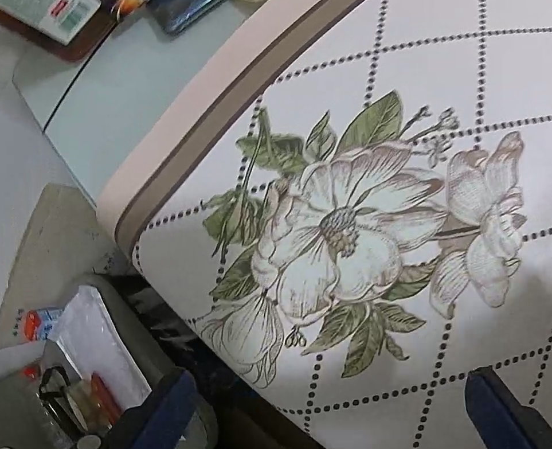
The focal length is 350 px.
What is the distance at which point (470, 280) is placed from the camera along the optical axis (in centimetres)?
14.5

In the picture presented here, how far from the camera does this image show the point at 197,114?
0.648ft

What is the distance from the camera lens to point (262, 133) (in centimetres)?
18.4

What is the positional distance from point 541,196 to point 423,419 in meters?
0.127

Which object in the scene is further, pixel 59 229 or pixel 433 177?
pixel 59 229

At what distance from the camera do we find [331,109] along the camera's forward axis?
174 mm

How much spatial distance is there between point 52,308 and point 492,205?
72.5cm

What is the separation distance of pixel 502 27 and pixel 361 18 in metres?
0.083

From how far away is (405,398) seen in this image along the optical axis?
147mm

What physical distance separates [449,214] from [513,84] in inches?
3.33

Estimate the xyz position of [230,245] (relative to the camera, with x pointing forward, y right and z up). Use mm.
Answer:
(181, -23, -11)

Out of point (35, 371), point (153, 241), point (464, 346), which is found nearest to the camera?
point (464, 346)

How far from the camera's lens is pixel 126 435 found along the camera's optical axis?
2.82 inches

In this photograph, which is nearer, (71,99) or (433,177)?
(433,177)

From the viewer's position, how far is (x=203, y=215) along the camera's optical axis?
0.188 meters

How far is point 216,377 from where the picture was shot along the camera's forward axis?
72.8 centimetres

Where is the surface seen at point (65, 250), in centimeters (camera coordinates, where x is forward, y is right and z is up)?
(55.9, -38.7, -3.4)
